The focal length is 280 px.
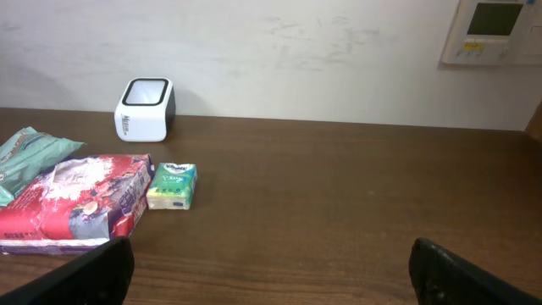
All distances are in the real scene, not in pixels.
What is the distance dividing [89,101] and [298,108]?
1.588 feet

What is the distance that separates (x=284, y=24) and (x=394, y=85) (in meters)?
0.272

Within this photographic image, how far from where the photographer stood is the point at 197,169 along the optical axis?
0.445m

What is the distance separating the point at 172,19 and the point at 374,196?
0.498 metres

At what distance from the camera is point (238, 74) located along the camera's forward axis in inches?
23.36

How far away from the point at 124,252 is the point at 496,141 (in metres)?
0.735

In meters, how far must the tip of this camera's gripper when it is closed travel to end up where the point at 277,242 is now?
0.234

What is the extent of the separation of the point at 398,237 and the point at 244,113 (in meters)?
0.419

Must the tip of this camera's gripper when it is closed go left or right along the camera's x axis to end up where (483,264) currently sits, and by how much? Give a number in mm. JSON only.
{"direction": "right", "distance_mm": 239}

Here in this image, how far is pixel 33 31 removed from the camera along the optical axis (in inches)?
22.11

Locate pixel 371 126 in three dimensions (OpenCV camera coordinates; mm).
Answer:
(235, -57, 627)

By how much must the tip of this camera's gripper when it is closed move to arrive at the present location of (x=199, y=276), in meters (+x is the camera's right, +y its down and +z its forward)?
(-0.069, 0.091, 0.180)

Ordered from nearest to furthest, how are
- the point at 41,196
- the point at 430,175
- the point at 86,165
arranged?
the point at 41,196 → the point at 86,165 → the point at 430,175

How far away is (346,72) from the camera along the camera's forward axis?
58.6 centimetres

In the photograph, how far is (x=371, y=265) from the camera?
295 millimetres

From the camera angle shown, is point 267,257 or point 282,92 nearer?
point 267,257

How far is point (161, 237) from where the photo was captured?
0.316m

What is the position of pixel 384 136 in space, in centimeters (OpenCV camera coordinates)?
(24.4, -3.1, 58.0)

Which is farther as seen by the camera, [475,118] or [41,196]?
[475,118]

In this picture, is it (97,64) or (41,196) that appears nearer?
(41,196)

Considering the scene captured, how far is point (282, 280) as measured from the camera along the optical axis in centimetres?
27.5

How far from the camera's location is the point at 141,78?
0.559m

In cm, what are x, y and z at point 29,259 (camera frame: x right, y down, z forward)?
(-24.9, 11.2, 28.3)

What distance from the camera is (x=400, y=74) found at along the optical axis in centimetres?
58.6

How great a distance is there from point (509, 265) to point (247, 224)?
298 mm

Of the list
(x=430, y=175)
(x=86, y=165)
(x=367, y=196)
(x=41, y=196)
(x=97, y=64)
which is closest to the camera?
(x=41, y=196)

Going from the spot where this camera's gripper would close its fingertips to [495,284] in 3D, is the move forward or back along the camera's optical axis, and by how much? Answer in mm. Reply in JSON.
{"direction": "back", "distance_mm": 32}
